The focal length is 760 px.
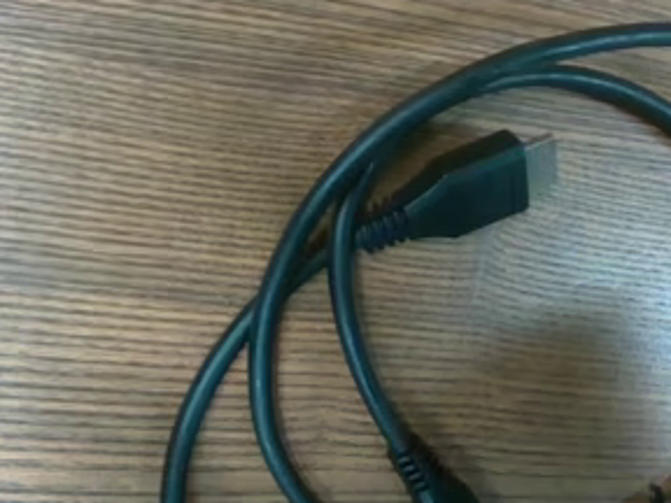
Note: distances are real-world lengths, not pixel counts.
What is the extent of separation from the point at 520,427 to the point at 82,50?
0.144 meters

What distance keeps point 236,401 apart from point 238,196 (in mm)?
48

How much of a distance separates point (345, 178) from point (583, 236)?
7.1 centimetres

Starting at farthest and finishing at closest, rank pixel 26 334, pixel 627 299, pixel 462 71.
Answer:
pixel 627 299 > pixel 462 71 > pixel 26 334

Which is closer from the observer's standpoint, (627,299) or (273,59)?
(273,59)

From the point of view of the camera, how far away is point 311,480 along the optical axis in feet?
0.606

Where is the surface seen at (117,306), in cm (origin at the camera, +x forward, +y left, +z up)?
(16.8, 4.9, -1.2)

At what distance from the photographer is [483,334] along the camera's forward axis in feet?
0.647

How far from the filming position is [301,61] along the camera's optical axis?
17.8 cm

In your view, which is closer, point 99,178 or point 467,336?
point 99,178

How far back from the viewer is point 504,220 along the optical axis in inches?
7.77

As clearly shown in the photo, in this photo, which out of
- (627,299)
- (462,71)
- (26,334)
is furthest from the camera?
(627,299)

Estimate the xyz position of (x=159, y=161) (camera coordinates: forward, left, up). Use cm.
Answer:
(16.9, 4.0, 2.0)

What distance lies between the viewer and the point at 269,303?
0.175 m

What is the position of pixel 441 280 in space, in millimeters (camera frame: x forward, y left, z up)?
(193, -27, -7)

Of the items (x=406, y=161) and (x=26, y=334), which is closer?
(x=26, y=334)

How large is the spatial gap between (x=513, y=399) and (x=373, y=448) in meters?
0.041

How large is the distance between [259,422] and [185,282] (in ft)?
0.122

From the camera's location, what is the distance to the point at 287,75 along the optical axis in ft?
0.582

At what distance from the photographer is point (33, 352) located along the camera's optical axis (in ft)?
0.535

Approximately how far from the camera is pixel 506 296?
19.9 centimetres

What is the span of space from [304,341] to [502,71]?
0.271 feet

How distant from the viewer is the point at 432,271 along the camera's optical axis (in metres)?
0.192
